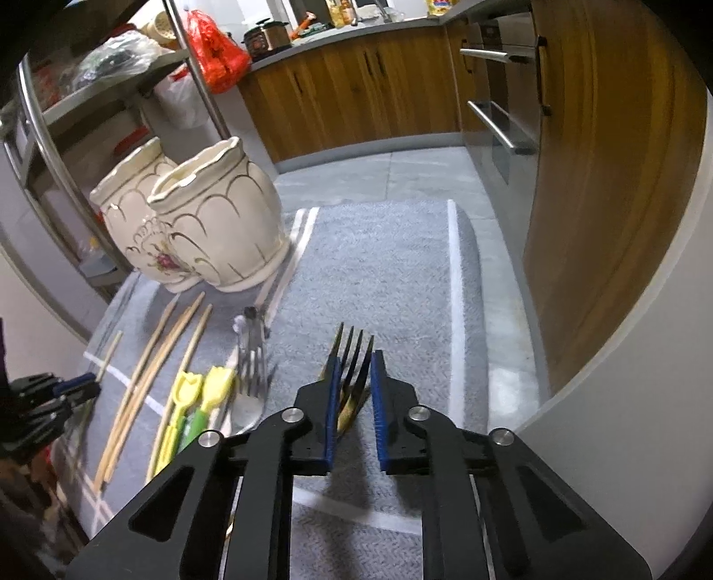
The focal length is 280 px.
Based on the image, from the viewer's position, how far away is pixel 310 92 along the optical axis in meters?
1.217

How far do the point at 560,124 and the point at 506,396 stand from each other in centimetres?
59.1

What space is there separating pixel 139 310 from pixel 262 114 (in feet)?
5.295

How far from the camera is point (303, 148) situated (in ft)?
5.020

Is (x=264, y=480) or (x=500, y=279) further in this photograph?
(x=500, y=279)

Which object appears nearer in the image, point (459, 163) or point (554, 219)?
point (554, 219)

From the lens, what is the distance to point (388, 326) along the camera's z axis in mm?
148

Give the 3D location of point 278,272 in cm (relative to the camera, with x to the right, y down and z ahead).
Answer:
(-6.0, -1.8, 20.3)

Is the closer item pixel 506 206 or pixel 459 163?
pixel 506 206

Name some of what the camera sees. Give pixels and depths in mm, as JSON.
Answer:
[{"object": "gold fork", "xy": [347, 416], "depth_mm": 119}, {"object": "silver fork", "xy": [251, 357], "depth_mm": 158}]

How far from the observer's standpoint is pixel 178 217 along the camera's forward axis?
14.2cm

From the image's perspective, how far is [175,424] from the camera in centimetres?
13.1

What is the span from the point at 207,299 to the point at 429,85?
4.950ft

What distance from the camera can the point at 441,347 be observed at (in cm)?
13.1

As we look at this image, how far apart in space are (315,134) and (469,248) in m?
1.611

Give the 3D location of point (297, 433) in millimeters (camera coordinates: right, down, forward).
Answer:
(-17, 40, 71)

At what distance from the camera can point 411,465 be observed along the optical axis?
6.3 centimetres

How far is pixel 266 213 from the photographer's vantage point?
0.571ft
